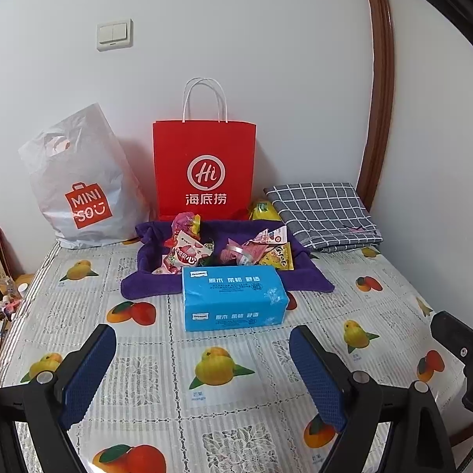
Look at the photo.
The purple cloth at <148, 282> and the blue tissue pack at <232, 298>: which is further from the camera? purple cloth
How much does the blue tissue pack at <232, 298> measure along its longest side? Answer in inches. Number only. 5.9
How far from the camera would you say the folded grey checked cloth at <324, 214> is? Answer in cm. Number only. 61.0
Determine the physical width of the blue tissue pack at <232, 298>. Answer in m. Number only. 0.099
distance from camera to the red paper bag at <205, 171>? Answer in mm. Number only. 506
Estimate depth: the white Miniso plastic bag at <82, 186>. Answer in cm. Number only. 44.2
